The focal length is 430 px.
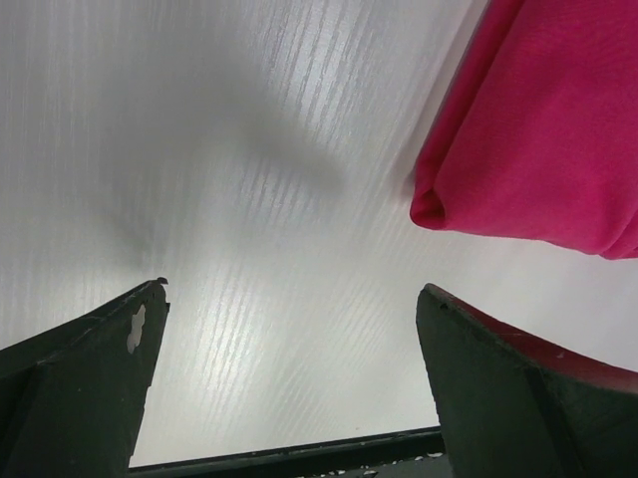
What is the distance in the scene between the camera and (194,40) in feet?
0.39

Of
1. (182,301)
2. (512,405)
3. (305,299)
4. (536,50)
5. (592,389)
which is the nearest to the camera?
(592,389)

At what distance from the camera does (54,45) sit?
0.11 meters

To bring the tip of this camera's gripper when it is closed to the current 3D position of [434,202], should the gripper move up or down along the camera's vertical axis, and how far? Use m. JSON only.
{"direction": "up", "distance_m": 0.033}

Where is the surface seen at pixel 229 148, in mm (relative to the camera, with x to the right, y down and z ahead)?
(-30, -30, 141)

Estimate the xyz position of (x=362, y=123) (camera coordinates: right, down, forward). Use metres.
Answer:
(0.015, -0.041, 0.154)

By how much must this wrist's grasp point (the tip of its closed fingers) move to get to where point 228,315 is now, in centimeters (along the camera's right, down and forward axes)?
(-2.8, 1.4, 3.5)

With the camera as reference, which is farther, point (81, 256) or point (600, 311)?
point (600, 311)

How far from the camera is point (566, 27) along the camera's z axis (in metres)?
0.14

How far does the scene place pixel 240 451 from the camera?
252 mm

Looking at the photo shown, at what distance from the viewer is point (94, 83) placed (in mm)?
115

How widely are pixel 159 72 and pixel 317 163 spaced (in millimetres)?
62

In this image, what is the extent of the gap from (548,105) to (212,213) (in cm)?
12.1

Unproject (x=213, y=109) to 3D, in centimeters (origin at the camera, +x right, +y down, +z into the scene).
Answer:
(-3.3, -4.0, 13.1)

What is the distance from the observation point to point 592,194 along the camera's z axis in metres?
0.17

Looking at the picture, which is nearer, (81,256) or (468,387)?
(468,387)

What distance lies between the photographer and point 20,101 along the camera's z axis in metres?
0.11

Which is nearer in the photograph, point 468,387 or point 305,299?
point 468,387

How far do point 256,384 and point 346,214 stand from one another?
10.5 cm

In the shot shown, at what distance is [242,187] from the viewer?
0.495 feet

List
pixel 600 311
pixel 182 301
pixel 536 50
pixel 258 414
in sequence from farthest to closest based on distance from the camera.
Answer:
1. pixel 600 311
2. pixel 258 414
3. pixel 182 301
4. pixel 536 50

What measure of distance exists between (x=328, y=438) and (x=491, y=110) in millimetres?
222

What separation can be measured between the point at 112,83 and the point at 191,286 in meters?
0.08

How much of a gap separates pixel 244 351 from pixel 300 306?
35 millimetres

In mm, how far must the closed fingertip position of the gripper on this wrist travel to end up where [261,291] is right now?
37

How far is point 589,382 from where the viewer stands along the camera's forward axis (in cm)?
7.0

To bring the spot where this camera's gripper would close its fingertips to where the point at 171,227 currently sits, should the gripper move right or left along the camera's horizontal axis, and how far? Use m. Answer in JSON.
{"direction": "left", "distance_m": 0.041}
